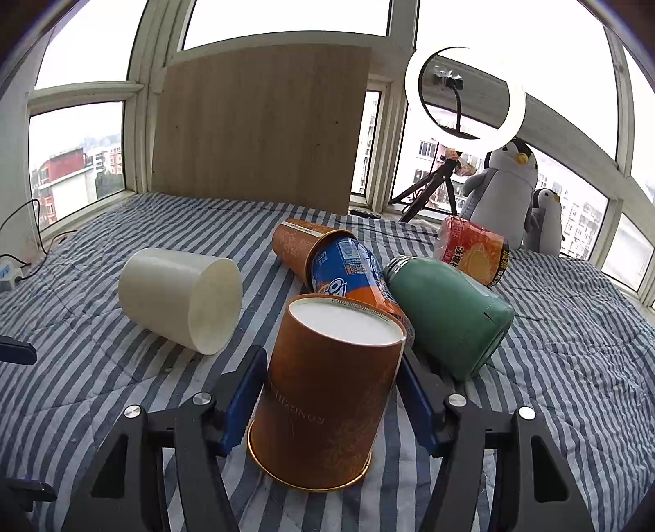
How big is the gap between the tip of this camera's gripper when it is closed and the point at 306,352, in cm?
4.2

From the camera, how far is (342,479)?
0.103 meters

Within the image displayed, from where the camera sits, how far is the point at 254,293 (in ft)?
0.836

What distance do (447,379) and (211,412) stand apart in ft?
0.593

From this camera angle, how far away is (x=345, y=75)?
396 millimetres

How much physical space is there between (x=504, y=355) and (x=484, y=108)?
1.773 ft

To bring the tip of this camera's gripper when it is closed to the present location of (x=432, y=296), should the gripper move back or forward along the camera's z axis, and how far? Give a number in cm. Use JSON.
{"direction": "forward", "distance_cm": 5.9}

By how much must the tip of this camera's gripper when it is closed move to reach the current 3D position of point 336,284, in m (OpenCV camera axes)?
(0.005, -0.036, 0.058)

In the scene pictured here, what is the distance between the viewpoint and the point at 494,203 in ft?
1.531

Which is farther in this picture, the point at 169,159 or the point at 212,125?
the point at 169,159

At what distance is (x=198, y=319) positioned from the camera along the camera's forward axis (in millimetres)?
153

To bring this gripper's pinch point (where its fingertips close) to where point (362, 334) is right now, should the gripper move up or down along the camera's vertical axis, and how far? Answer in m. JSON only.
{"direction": "up", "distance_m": 0.017}

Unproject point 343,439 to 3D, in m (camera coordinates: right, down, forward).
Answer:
(0.006, 0.067, 0.094)

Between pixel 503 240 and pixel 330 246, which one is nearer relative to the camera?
pixel 330 246

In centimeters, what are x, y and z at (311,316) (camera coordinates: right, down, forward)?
(-0.7, 1.3, 9.9)

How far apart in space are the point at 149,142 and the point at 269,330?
2.506ft

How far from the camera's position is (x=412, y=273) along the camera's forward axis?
0.693ft

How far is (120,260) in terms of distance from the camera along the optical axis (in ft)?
0.896

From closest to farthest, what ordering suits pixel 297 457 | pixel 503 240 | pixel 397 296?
1. pixel 297 457
2. pixel 397 296
3. pixel 503 240

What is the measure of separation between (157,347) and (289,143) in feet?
1.533

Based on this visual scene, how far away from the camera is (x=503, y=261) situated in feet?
0.919

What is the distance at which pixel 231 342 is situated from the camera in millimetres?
193

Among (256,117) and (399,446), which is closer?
(399,446)

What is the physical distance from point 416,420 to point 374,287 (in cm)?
10.5

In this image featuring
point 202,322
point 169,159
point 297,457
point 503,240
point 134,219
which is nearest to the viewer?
point 297,457

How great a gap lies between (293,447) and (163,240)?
0.370 meters

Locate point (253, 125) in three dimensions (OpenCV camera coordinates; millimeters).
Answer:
(-168, -351, 462)
